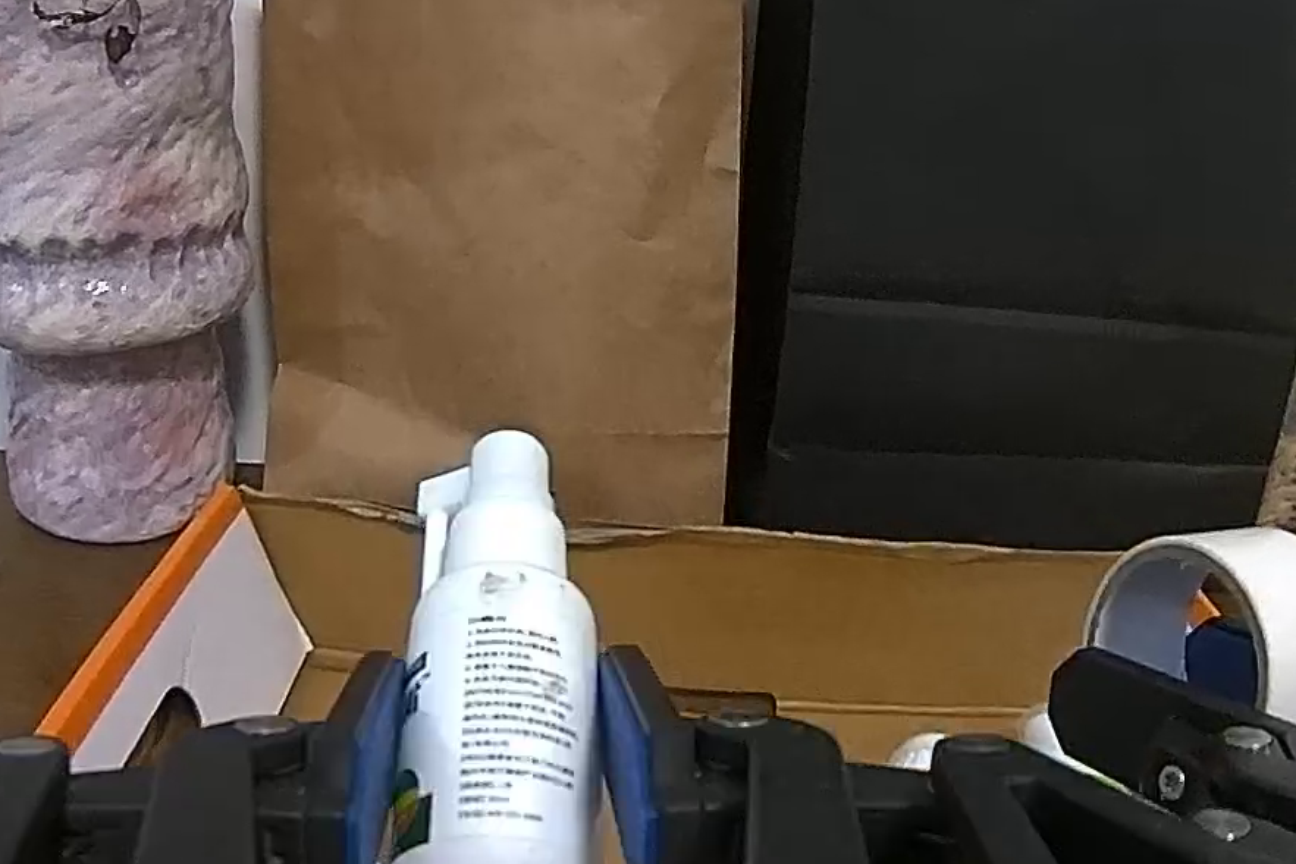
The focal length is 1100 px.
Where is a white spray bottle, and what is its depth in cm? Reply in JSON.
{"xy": [504, 718], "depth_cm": 13.3}
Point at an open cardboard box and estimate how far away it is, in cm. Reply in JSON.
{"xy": [805, 600], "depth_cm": 35.2}
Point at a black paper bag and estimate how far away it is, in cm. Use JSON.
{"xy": [1047, 160], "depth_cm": 38.2}
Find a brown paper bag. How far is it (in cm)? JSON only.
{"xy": [504, 204], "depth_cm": 44.3}
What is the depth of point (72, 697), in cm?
24.7
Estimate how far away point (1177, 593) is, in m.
0.159
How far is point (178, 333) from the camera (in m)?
0.423
